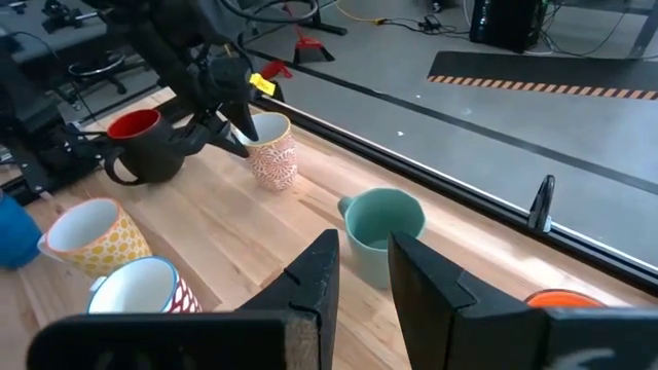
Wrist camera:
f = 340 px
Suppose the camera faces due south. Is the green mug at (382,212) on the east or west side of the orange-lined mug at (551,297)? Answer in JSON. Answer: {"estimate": "east"}
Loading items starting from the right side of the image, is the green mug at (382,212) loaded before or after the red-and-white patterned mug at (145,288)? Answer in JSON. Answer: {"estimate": "before"}
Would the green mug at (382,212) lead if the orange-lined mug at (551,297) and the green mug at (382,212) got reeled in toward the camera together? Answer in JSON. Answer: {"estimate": "no"}
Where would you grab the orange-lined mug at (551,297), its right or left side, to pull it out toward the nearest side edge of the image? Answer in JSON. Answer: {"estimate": "right"}
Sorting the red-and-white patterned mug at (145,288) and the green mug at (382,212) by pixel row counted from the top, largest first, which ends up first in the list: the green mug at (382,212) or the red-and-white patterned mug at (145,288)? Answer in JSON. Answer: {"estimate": "the red-and-white patterned mug"}
